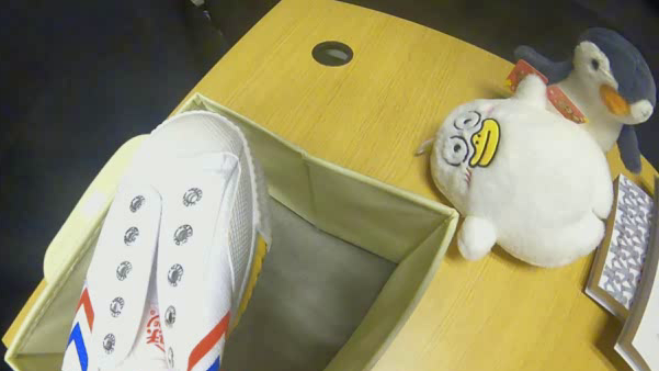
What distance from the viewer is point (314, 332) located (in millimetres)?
310

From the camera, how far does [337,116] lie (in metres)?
0.435

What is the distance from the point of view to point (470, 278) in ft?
1.119

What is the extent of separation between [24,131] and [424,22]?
31.76 inches

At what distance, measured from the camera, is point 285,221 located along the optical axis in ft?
1.187

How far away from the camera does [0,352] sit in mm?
624

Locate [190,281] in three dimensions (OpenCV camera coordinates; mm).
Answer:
(-46, 37, 111)

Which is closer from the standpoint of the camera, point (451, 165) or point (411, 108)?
point (451, 165)

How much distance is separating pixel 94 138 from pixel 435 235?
80.9 cm

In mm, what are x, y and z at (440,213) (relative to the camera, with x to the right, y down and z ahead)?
(59, 14, 182)

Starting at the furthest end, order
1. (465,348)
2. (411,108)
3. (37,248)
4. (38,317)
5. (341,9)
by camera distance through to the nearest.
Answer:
(37,248) > (341,9) > (411,108) > (465,348) > (38,317)

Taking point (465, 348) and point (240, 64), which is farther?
point (240, 64)

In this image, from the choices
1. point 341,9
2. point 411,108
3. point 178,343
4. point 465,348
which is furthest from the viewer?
point 341,9

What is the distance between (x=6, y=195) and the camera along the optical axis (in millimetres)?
546

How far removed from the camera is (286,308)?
32.2 centimetres

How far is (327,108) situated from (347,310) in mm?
269

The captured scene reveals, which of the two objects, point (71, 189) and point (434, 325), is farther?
point (71, 189)

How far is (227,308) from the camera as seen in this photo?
0.365 ft

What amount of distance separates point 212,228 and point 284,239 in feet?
0.784

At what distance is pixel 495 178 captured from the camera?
291mm

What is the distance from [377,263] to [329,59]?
31.9 centimetres

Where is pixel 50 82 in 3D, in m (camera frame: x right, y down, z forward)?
(-0.541, -0.277, 0.557)

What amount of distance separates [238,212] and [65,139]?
0.761 meters
